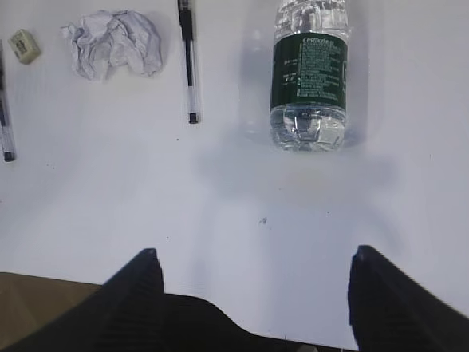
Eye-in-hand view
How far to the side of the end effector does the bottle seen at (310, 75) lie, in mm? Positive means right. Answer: 46
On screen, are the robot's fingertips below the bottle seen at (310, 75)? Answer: yes
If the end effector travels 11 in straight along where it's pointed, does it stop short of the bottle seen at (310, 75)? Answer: no
